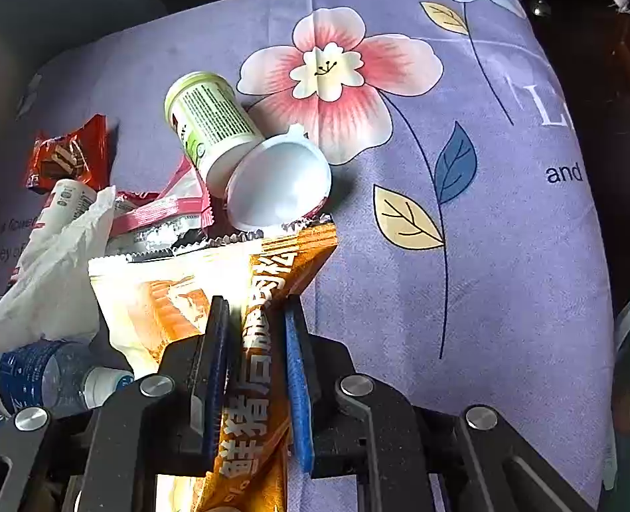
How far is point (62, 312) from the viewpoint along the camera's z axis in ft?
0.705

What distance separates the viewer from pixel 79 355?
0.220 metres

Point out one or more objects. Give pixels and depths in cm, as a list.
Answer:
- snack bag [241,443]: 10.2 cm
- supplement jar [208,123]: 24.6 cm

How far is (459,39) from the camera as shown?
11.10 inches

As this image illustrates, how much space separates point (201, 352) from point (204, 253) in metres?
0.048

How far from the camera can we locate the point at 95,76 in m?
0.389

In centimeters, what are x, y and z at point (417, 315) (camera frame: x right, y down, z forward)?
(5.7, 3.3, 21.9)

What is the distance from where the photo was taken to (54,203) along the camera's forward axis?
9.92 inches

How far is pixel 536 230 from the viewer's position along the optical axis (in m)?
0.217

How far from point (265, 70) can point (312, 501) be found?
12.63 inches

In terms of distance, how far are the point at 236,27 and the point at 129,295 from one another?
1.046 feet

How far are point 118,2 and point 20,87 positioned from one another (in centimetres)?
19.7

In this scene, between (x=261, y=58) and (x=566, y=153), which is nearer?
(x=566, y=153)

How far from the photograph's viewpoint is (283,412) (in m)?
0.109

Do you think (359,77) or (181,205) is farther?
(359,77)

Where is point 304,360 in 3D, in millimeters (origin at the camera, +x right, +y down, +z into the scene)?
(-2, 24, 91)

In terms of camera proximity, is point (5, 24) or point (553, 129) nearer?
point (553, 129)

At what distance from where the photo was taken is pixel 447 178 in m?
0.245
